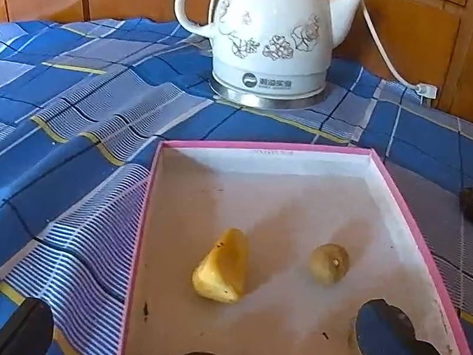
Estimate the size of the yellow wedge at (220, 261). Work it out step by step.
True size ≈ 4.1 cm
Opposite edges: (215, 301), (225, 230)
Apparent size = sqrt((225 - 215)^2 + (301 - 230)^2) = 72 px
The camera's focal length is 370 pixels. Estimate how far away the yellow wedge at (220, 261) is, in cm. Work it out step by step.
Distance from the camera = focal length * true size / apparent size = 370 * 4.1 / 72 = 21.1 cm
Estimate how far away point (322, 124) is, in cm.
37.8
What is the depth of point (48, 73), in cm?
50.0
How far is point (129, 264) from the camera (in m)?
0.24
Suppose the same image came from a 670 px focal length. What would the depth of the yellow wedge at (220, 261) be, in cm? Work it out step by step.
Distance from the camera = focal length * true size / apparent size = 670 * 4.1 / 72 = 38.2 cm
